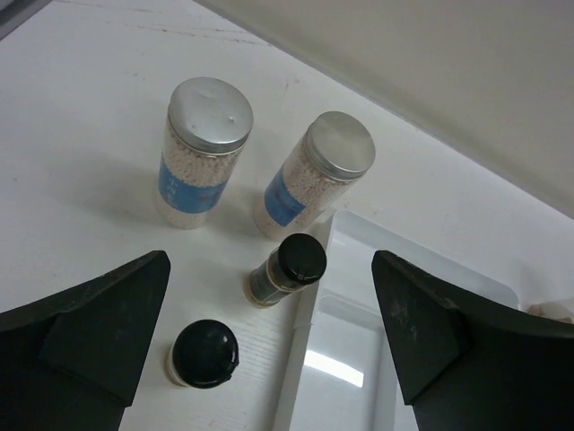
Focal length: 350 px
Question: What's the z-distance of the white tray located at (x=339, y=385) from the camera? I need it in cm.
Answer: 34.2

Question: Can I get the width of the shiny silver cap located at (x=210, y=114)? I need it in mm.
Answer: 56

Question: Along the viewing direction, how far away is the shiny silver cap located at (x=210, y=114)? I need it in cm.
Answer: 23.4

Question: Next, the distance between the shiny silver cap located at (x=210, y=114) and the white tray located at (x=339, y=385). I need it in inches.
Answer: 10.9

